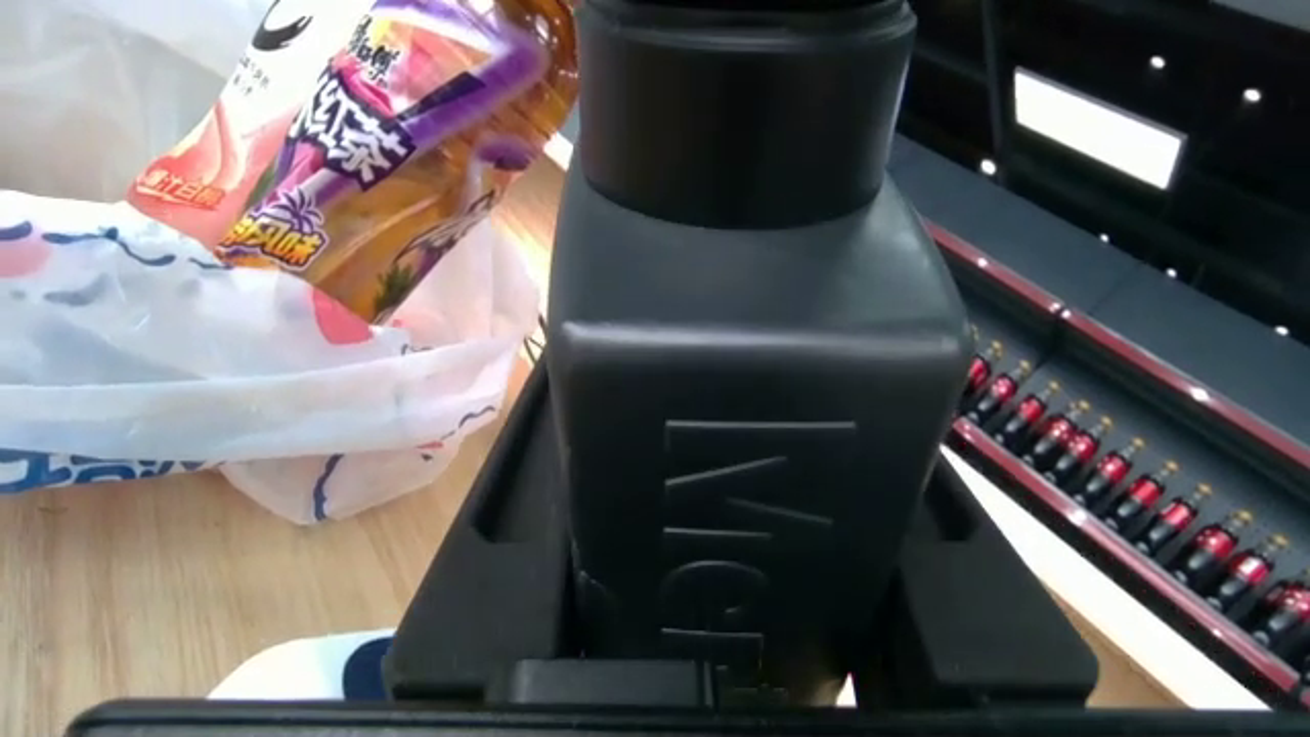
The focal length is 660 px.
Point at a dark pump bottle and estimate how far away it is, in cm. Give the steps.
Position in the image: (758, 328)
Edge pixels: (547, 352), (971, 352)
Size in the image = 971 - 547 = 424 px
Physical size: about 3.5 cm
Distance = focal length * physical size / size in the image = 660 * 3.5 / 424 = 5.4 cm
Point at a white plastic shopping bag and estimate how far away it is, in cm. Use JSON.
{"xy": [189, 365], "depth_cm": 15.4}
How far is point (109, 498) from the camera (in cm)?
18.5
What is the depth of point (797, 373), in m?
0.053
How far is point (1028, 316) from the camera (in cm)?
204.6
